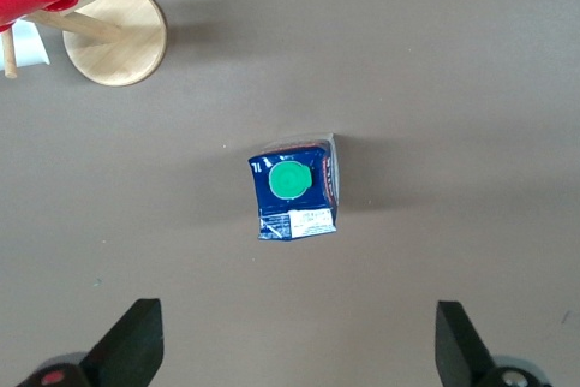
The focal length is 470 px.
From the fingertips, the distance to the dark blue printed milk carton seen at (293, 171) comes to 24 cm.
